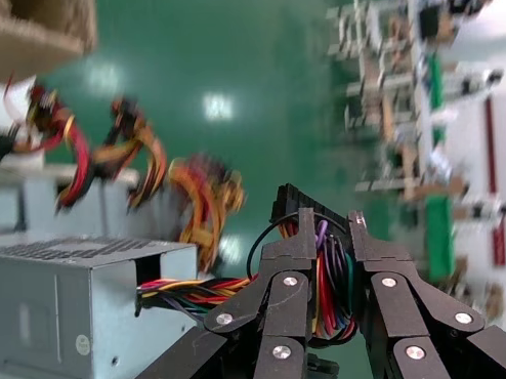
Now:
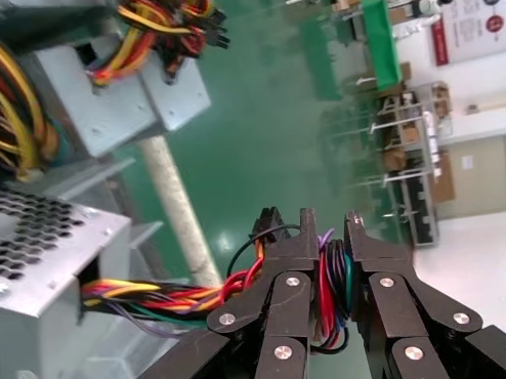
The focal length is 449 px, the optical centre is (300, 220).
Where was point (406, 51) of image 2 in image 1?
[464, 248]
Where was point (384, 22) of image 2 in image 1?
[445, 217]
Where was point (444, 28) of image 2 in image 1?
[504, 234]
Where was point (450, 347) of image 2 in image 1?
on the gripper
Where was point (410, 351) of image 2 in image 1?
on the gripper
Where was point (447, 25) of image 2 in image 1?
out of view
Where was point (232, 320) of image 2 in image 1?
on the gripper
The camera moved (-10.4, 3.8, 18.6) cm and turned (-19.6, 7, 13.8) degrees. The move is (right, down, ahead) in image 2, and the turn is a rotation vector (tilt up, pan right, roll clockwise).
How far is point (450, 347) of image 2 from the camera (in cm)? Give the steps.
Match in image 1: it moves with the camera, so can't triangulate
Depth by eye ~ 9.9 cm
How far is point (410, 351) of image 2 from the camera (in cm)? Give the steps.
Match in image 1: it moves with the camera, so can't triangulate
Depth by eye ~ 9.0 cm
